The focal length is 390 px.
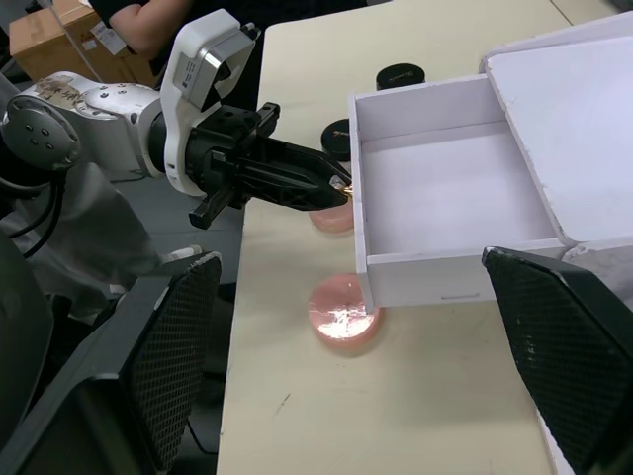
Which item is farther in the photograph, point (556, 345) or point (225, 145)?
point (225, 145)

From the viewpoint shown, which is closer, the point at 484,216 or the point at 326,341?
the point at 484,216

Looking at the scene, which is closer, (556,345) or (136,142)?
(556,345)

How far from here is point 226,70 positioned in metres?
0.21

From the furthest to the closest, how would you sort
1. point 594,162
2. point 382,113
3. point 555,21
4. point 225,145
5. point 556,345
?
point 555,21 → point 382,113 → point 225,145 → point 594,162 → point 556,345

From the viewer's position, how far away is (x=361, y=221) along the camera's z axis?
20.7cm

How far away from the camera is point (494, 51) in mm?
254

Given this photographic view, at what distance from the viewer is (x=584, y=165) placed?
19.1cm

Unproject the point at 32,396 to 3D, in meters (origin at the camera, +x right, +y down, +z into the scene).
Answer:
(-0.219, 0.125, 0.295)

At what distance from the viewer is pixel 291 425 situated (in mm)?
256

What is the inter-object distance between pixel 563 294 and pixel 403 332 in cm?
21.9

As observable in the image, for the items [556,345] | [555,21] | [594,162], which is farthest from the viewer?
[555,21]

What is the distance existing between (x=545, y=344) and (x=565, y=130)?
6.92 inches

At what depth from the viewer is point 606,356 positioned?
61 mm

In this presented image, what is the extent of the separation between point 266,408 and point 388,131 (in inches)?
8.43

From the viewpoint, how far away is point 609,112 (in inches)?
8.20

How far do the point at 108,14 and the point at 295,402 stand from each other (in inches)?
43.41

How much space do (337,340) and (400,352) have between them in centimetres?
4.4

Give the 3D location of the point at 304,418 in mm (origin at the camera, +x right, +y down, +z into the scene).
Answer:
(-9, 123, 257)

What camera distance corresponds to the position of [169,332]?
2.75 inches

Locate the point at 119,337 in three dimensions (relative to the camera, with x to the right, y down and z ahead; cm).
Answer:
(-3.2, 1.7, 6.2)

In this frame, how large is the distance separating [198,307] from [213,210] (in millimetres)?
161

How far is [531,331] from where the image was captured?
0.08m
